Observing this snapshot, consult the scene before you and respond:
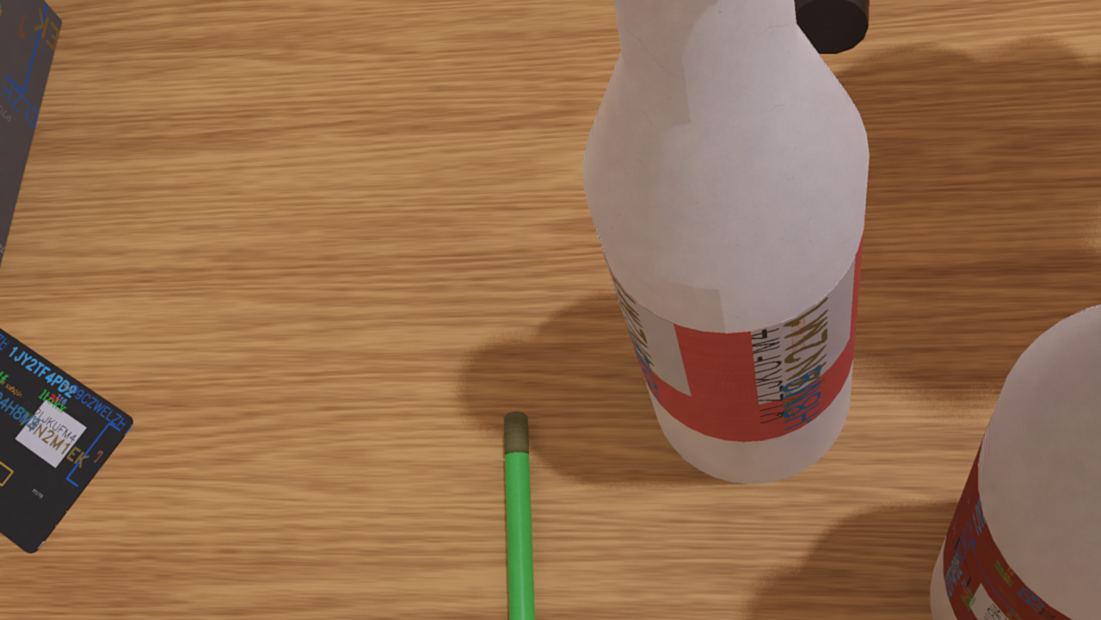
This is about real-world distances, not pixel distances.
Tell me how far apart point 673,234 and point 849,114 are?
44 millimetres

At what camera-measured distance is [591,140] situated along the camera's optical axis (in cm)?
26.5

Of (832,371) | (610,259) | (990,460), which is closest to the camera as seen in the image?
(990,460)

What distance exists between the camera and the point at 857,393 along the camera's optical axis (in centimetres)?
38.5

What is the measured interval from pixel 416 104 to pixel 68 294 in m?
0.14

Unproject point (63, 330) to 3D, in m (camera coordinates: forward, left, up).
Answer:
(0.448, 0.171, -0.007)

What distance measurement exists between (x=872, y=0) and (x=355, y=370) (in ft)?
0.72

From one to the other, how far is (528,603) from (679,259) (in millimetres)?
154

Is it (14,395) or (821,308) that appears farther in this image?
(14,395)

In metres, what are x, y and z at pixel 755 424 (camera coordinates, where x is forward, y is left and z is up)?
(0.331, -0.053, -0.030)

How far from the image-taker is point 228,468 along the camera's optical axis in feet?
1.36

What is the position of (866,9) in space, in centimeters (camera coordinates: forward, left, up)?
(36.0, -8.9, 8.5)

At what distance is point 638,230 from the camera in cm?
25.5

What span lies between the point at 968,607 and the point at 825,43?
164mm

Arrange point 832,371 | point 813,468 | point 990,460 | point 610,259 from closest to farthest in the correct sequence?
point 990,460, point 610,259, point 832,371, point 813,468

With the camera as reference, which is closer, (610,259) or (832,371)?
(610,259)

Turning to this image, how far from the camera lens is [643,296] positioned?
27.7cm

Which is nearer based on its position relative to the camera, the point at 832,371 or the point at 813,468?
the point at 832,371

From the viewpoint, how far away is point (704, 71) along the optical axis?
21.4 cm

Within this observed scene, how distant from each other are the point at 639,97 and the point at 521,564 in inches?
7.27

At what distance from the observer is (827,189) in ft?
0.81

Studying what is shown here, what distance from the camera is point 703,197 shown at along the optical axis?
0.24m

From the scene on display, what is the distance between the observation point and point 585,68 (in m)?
0.45
